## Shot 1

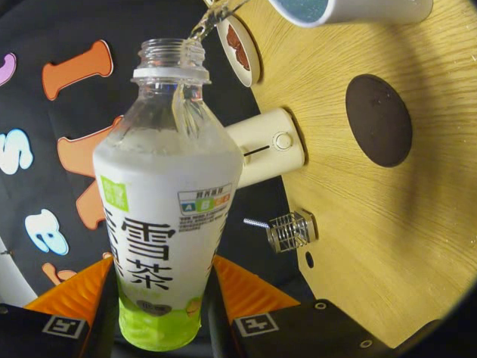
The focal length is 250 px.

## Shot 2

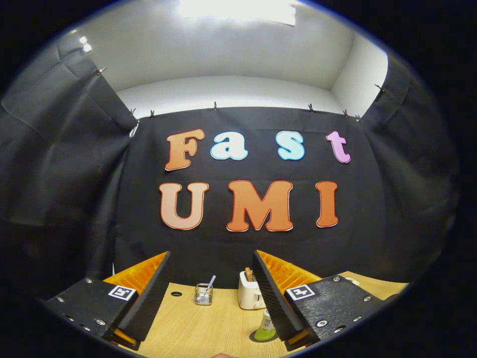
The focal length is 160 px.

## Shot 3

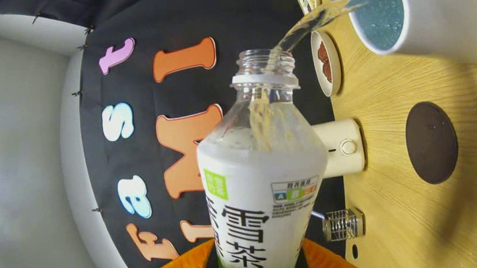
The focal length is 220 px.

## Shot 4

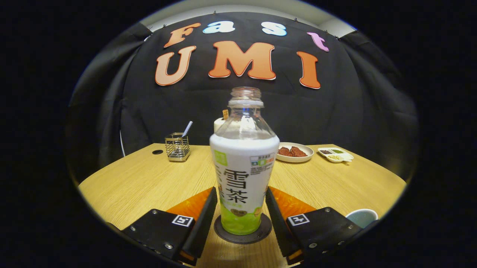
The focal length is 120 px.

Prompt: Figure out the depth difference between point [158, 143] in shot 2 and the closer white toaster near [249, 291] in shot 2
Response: Roughly 55 cm

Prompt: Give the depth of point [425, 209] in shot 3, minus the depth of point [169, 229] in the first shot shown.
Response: 9 cm

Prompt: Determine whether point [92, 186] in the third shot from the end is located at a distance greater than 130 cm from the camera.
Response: No

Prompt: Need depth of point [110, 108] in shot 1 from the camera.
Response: Roughly 63 cm

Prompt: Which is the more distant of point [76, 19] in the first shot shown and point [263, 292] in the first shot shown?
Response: Point [76, 19] in the first shot shown

